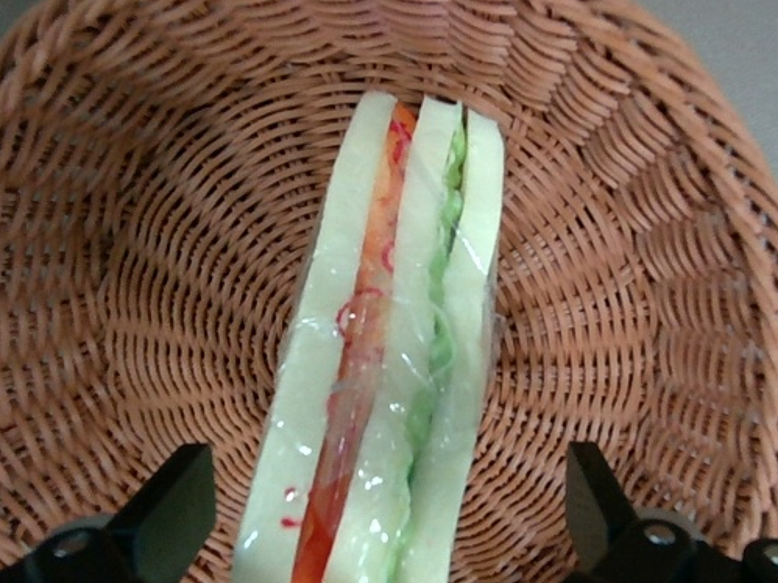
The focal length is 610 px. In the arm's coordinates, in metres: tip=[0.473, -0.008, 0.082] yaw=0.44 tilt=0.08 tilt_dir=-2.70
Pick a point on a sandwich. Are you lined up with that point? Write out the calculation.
Sandwich: pixel (389, 393)
Going straight down, the gripper lands at: (422, 452)
Error right in the image ≈ -0.005 m
Error up in the image ≈ 0.025 m
Image right, in the arm's axes = (cos(yaw), sin(yaw)) = (cos(0.44), sin(0.44)) = (0.905, 0.426)
Image up, in the arm's axes = (-sin(yaw), cos(yaw)) = (-0.426, 0.905)
Move = error right × image right + error up × image up = -0.005 × (0.905, 0.426) + 0.025 × (-0.426, 0.905) = (-0.015, 0.020) m
New position = tip + move = (0.473, -0.008) + (-0.015, 0.020) = (0.458, 0.012) m
Length of the move = √((-0.015)² + 0.020²) = 0.025 m
Lined up (within 0.02 m)? 0.025 ≥ 0.02, so no
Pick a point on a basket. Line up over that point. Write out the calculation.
Basket: pixel (619, 189)
Going straight down, the gripper lands at: (422, 452)
Error right in the image ≈ 0.059 m
Error up in the image ≈ 0.067 m
Image right, in the arm's axes = (cos(yaw), sin(yaw)) = (cos(0.44), sin(0.44)) = (0.905, 0.426)
Image up, in the arm's axes = (-sin(yaw), cos(yaw)) = (-0.426, 0.905)
Move = error right × image right + error up × image up = 0.059 × (0.905, 0.426) + 0.067 × (-0.426, 0.905) = (0.025, 0.086) m
New position = tip + move = (0.473, -0.008) + (0.025, 0.086) = (0.498, 0.078) m
Length of the move = √(0.025² + 0.086²) = 0.090 m
Lined up before the move (within 0.02 m)? 0.090 ≥ 0.02, so no
